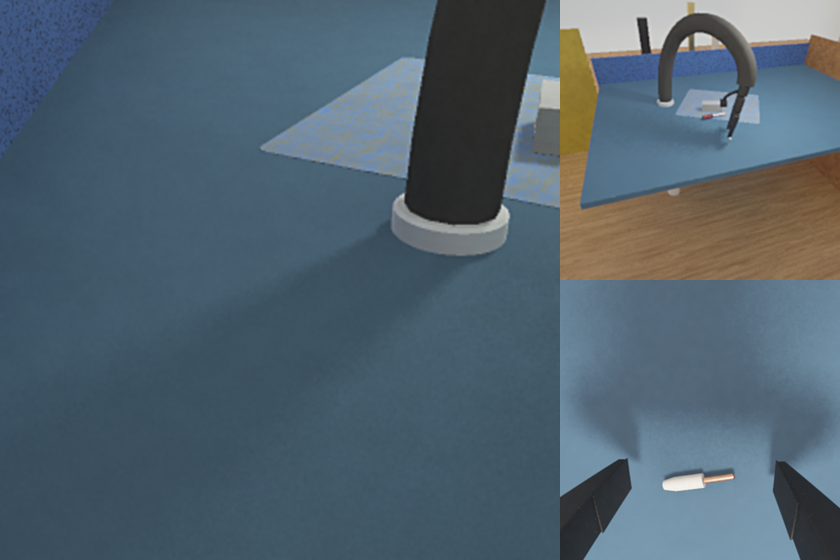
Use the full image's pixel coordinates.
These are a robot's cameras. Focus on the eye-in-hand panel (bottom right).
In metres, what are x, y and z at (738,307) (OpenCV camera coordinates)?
(0.022, -0.067, 0.137)

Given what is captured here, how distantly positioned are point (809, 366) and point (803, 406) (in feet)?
0.076

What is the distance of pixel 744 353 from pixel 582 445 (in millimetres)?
125

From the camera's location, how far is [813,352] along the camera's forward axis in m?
0.129

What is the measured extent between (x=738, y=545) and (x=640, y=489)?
0.236ft

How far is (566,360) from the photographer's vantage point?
0.541 feet

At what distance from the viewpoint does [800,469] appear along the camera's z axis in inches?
5.21

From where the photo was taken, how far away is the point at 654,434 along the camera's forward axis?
0.494ft

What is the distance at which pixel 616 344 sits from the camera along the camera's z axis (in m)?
0.155

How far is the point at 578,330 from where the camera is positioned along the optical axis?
0.162 metres

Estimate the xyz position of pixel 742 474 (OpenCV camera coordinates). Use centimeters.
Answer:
(2.4, 3.1, 14.0)

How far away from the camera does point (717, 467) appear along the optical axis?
0.143 m

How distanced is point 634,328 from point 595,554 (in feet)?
0.556

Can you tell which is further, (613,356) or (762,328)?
(613,356)

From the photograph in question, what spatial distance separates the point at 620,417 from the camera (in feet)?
0.510
